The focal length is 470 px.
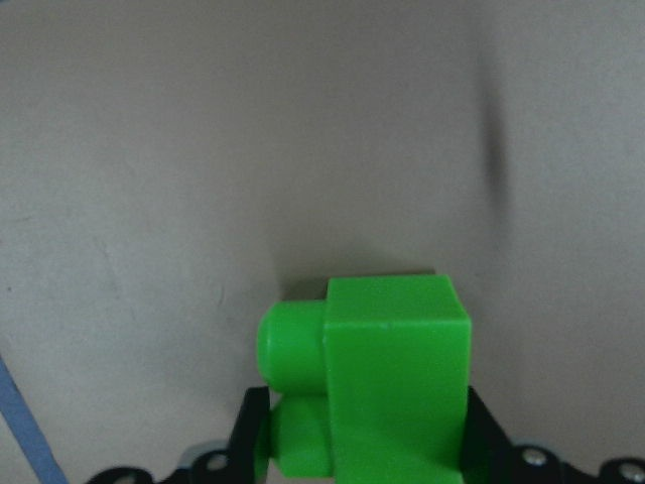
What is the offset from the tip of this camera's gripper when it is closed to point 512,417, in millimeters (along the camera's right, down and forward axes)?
(57, 7, 12)

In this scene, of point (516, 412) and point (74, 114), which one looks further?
point (516, 412)

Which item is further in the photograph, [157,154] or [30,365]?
[30,365]

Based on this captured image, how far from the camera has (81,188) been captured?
0.137 metres

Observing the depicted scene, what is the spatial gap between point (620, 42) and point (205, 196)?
4.89 inches

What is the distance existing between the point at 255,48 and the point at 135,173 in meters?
0.050

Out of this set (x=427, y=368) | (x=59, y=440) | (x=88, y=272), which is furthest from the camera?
(x=59, y=440)

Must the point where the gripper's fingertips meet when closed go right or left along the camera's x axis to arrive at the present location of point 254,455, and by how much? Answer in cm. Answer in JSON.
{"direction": "left", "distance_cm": 2.9}

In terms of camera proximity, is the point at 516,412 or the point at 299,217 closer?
the point at 299,217

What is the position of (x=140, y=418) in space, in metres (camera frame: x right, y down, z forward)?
(-0.066, 0.063, 0.167)

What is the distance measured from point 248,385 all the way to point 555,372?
0.108 metres

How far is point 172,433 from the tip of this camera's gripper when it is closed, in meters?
0.068

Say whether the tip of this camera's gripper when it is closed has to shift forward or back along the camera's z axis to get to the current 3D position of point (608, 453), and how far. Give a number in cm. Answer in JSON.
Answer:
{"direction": "forward", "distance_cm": 1.9}

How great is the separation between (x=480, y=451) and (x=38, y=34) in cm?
15.7

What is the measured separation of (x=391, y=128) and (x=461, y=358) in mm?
66

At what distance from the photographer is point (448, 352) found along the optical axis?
0.402 feet

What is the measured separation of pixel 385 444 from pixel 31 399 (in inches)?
4.85

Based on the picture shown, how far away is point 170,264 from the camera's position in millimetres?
147

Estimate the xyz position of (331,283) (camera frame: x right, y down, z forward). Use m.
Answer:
(0.002, 0.013, 0.144)

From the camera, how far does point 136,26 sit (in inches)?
4.84

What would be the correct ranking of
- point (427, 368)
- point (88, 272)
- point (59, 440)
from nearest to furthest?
point (427, 368) < point (88, 272) < point (59, 440)

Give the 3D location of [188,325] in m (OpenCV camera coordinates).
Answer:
(-0.045, 0.027, 0.154)

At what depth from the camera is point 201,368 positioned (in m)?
0.160

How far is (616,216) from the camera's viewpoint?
14.6 centimetres

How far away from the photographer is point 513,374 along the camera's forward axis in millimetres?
165

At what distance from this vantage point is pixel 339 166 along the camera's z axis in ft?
0.451

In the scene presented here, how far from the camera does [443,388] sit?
126 millimetres
